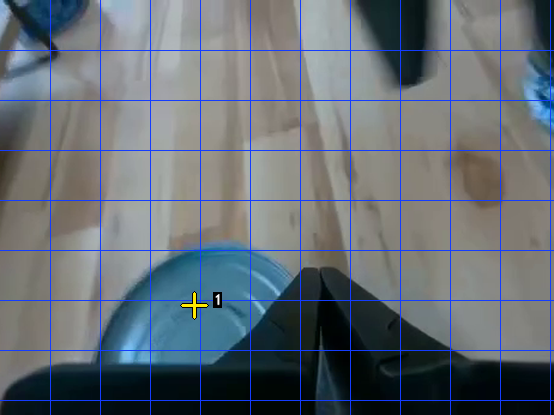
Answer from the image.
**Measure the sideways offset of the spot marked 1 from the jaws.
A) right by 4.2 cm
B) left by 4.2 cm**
B

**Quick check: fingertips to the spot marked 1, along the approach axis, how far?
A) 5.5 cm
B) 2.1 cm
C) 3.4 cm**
B

